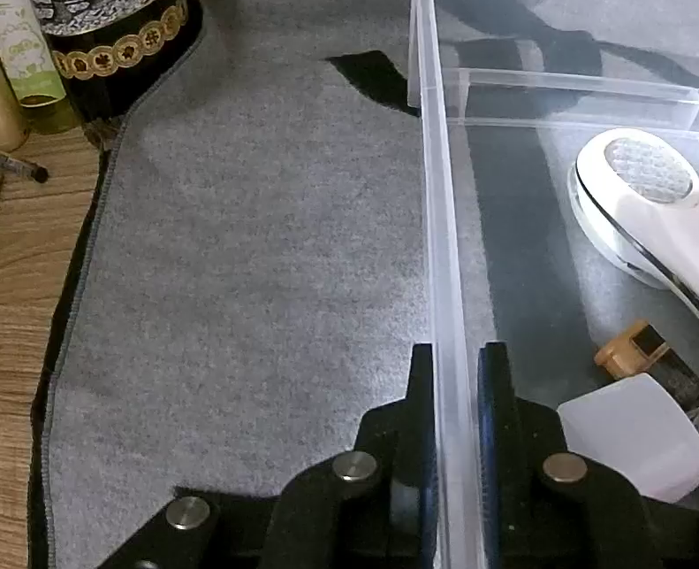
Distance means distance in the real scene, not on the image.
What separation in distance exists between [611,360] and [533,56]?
5.09 inches

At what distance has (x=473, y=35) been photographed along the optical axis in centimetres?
19.7

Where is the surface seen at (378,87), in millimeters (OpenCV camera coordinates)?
(11, -90, 237)

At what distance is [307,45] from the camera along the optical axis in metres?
0.25

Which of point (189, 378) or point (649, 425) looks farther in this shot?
point (189, 378)

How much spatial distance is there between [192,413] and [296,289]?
57 mm

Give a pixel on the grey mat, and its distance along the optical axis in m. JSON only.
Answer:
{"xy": [254, 228], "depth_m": 0.204}

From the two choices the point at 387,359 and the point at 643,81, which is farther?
the point at 643,81

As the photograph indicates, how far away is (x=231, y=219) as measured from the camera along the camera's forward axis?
207mm

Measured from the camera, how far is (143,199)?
21.0 centimetres

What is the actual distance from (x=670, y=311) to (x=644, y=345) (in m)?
0.03

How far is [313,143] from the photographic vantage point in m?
0.22

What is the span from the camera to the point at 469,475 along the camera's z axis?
8.5 centimetres

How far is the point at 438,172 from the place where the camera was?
11.9 centimetres

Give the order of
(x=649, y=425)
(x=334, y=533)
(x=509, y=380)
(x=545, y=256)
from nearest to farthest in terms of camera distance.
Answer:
1. (x=334, y=533)
2. (x=509, y=380)
3. (x=649, y=425)
4. (x=545, y=256)

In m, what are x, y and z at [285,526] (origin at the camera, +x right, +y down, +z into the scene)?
(-0.010, 0.034, 0.070)

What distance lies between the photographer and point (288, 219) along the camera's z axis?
0.20 metres

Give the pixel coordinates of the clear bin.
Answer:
(443, 202)

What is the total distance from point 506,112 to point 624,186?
0.08 meters
